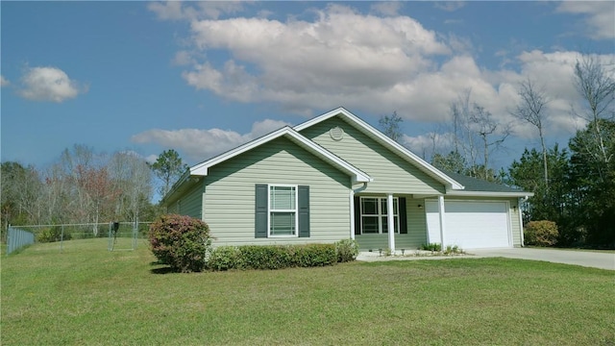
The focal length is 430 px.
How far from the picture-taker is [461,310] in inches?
252

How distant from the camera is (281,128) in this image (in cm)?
1300

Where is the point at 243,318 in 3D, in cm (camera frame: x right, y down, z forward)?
(-89, 204, 607)

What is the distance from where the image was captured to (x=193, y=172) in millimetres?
11906

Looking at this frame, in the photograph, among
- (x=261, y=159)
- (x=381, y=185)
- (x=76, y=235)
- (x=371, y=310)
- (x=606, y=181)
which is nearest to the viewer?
(x=371, y=310)

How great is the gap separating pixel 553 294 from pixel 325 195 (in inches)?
289

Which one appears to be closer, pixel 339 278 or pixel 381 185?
pixel 339 278

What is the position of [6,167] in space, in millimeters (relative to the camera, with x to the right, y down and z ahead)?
(-34476, -605, 49656)

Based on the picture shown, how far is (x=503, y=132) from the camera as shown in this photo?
3619 centimetres

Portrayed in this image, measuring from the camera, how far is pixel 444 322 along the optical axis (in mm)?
5773

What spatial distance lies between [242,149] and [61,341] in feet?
25.9

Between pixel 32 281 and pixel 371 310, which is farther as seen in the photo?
pixel 32 281

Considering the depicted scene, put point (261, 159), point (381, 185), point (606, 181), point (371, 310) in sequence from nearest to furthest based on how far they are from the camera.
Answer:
point (371, 310), point (261, 159), point (381, 185), point (606, 181)

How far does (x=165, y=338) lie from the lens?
5164 millimetres

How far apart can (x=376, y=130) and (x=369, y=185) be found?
2.12m

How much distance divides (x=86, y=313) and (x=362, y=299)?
14.3ft

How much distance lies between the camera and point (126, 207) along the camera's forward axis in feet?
151

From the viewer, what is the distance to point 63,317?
6.34 metres

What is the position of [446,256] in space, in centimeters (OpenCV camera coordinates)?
(493, 295, 1539)

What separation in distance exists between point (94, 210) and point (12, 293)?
3809cm

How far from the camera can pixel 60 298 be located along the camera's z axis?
26.0 feet

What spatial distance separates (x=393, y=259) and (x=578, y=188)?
52.9 feet

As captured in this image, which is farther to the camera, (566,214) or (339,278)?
(566,214)
